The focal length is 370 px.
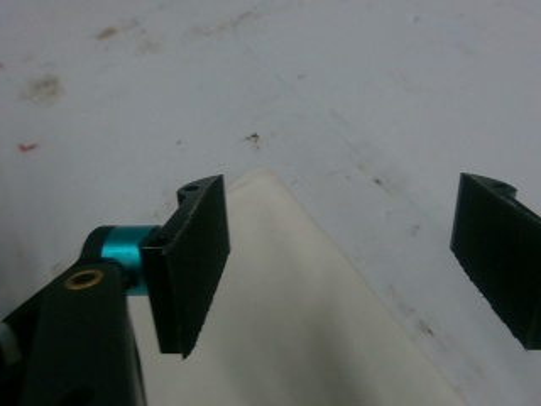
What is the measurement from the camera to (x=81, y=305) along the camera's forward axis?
0.063 metres

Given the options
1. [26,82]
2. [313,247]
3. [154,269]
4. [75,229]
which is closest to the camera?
[154,269]

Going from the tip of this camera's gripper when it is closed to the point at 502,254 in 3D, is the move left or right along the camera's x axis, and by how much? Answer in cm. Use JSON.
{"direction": "right", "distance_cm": 3.5}

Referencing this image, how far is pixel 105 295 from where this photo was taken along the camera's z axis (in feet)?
0.216

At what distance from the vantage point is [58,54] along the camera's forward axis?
283mm

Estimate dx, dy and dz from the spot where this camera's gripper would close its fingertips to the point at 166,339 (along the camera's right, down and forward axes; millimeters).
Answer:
(-40, 22, -33)

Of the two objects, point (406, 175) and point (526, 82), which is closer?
point (406, 175)

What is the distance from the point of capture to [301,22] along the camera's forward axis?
0.270 metres

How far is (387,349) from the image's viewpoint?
5.58 inches

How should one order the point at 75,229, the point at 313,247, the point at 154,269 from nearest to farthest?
the point at 154,269, the point at 313,247, the point at 75,229

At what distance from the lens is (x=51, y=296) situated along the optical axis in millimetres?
65

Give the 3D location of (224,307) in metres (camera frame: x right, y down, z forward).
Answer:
(-0.020, 0.045, 0.161)

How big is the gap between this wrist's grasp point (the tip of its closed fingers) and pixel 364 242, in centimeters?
6.3

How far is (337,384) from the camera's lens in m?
0.138

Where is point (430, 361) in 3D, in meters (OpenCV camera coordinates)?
(0.062, 0.061, 0.137)

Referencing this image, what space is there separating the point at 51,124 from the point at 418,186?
0.224 meters

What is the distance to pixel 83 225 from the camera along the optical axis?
19.5cm

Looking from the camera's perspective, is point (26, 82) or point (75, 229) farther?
point (26, 82)

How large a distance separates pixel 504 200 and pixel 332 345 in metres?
0.092

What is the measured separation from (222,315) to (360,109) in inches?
5.47

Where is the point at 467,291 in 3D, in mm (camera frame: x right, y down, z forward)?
(84, 38, 149)

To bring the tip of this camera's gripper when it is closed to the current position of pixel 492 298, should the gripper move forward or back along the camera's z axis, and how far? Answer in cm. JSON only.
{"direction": "back", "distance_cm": 2.5}

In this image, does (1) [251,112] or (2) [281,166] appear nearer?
(2) [281,166]

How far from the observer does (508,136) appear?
18.9cm

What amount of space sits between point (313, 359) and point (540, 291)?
0.308 feet

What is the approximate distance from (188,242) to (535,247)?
74 millimetres
